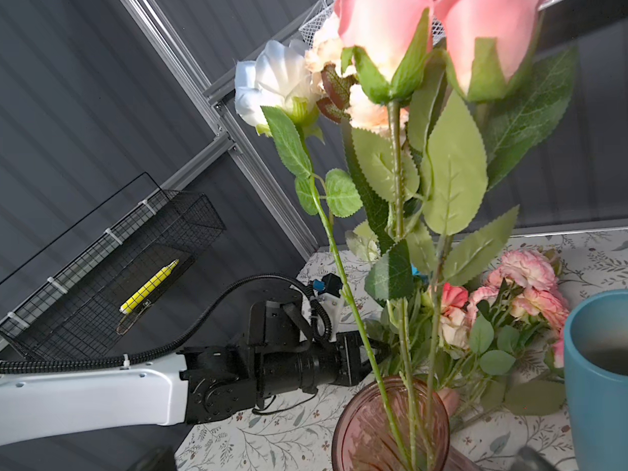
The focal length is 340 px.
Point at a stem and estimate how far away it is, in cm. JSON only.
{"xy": [315, 193], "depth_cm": 26.8}
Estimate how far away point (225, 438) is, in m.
0.687
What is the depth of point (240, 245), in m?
0.937
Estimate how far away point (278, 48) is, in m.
0.249
